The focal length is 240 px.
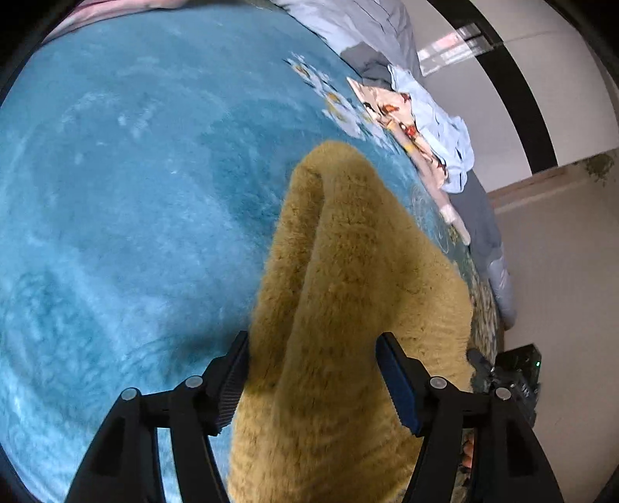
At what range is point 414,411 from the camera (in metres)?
0.063

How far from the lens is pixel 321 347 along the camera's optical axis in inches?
3.90

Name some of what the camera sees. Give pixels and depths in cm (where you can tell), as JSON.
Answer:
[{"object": "folded mustard-yellow knitted sweater", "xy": [348, 279], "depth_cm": 10.9}, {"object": "grey duvet", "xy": [368, 30]}, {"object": "teal bedspread", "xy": [115, 193], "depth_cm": 8.6}]

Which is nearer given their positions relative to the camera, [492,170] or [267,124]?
[267,124]

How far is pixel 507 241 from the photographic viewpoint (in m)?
2.295

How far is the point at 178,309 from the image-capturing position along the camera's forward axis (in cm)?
9.9

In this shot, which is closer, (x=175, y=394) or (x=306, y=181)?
(x=175, y=394)

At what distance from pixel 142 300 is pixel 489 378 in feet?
1.035

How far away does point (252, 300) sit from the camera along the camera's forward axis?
126 mm

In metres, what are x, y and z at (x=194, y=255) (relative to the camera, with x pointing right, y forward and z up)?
(-0.060, 0.110, 0.008)

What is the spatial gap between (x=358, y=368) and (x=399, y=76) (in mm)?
584

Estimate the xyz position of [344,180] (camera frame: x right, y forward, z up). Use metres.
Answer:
(0.018, 0.127, 0.051)

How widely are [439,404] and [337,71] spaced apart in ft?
1.630

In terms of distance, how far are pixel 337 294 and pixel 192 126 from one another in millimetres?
143

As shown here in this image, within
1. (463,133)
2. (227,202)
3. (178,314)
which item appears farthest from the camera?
(463,133)

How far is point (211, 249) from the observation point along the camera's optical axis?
0.118 meters

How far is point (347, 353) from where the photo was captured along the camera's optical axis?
0.103 meters

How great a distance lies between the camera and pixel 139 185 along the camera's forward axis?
96 millimetres
